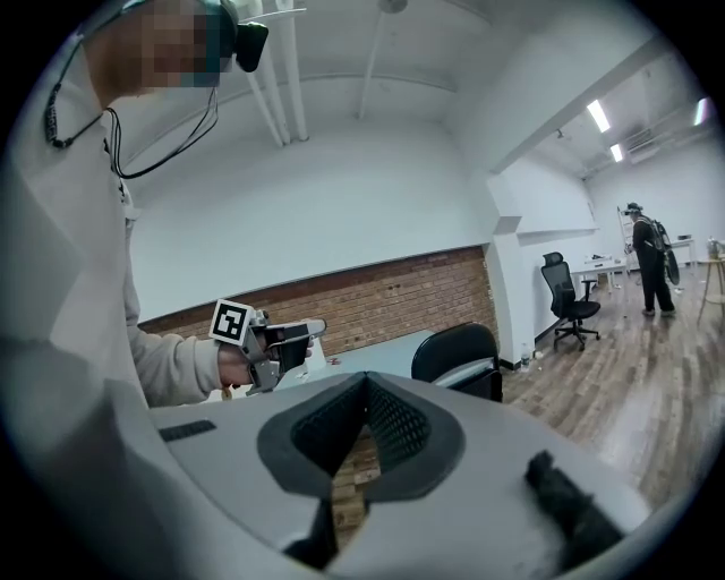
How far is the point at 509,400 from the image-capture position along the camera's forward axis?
3.469 feet

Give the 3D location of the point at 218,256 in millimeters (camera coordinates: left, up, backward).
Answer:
(1248, 270, -1160)

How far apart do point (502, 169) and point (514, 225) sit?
2.014ft

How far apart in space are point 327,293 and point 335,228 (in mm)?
533

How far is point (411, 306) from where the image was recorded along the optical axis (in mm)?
1476

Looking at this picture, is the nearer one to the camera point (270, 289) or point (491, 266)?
point (270, 289)

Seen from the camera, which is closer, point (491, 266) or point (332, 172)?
point (332, 172)

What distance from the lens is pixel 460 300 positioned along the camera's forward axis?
155.5 cm

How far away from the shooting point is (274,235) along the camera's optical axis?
1231mm

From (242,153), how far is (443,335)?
2.26 metres

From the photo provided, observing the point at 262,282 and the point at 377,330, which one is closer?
the point at 262,282

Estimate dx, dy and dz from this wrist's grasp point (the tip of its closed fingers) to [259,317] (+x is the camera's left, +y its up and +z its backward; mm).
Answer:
(183, 1, -168)

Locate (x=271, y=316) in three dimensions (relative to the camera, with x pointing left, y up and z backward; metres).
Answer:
(0.787, -0.232, -1.298)

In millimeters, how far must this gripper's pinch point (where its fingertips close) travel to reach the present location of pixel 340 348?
1351

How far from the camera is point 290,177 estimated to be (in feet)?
4.16

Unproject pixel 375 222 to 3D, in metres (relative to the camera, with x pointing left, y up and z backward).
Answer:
(-0.074, 0.539, -1.338)

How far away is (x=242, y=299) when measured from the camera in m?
1.27

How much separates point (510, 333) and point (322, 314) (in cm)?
188.4

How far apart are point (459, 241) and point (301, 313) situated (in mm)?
1529

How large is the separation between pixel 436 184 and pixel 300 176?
1.27 m

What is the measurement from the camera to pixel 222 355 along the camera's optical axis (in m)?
0.21

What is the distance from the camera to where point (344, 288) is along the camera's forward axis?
4.596ft

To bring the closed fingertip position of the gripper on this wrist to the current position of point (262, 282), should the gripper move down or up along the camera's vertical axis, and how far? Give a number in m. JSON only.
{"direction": "up", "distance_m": 0.099}

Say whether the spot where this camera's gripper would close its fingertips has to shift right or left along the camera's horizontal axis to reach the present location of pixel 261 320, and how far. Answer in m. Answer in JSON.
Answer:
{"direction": "left", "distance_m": 0.176}

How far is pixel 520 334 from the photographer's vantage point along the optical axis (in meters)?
1.44
